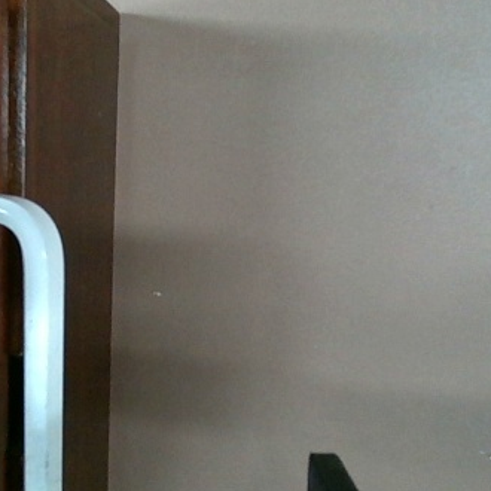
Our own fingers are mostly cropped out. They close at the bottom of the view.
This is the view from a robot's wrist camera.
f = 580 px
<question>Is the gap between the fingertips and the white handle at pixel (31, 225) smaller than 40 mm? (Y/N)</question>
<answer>N.</answer>
